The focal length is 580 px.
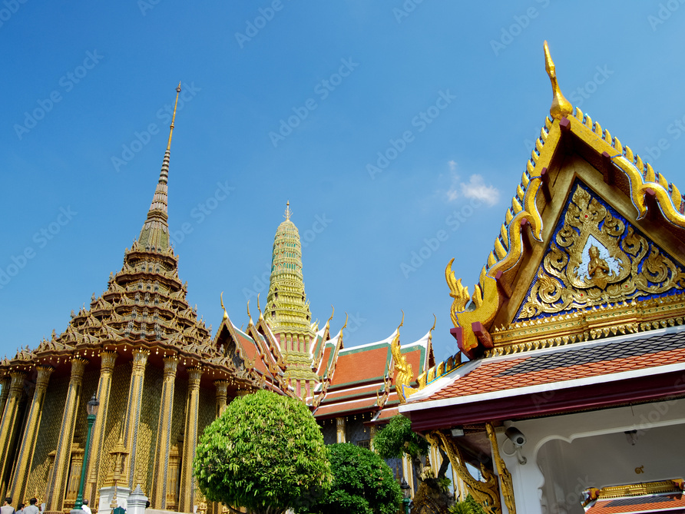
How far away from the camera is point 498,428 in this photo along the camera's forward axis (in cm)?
403

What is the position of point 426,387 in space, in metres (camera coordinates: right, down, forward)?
(0.63, 0.98, 4.36)

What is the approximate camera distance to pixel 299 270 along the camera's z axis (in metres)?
35.2

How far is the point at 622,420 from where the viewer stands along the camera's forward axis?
12.8ft

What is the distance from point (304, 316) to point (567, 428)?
95.7ft

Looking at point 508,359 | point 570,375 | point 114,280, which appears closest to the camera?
point 570,375

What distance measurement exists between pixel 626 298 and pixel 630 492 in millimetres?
7325

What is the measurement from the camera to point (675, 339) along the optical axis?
3991 mm

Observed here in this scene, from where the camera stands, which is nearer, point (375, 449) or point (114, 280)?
point (375, 449)

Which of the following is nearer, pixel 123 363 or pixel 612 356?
pixel 612 356

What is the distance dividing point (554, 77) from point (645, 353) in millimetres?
2568

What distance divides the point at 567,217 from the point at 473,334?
1385 mm

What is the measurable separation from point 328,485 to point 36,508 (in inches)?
206

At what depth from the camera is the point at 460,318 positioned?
462cm

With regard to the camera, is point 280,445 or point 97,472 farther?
point 97,472

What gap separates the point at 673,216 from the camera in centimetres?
427

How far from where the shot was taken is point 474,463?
4754mm

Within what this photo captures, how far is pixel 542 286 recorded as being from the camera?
481cm

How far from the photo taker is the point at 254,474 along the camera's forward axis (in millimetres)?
10945

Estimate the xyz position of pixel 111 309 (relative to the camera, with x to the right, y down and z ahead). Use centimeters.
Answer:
(-788, 179, 2011)

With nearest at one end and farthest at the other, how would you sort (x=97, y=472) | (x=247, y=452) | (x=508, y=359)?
(x=508, y=359)
(x=247, y=452)
(x=97, y=472)

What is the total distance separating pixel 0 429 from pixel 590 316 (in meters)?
19.7

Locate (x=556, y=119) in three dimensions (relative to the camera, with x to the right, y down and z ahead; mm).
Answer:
(1893, -1216, 5100)
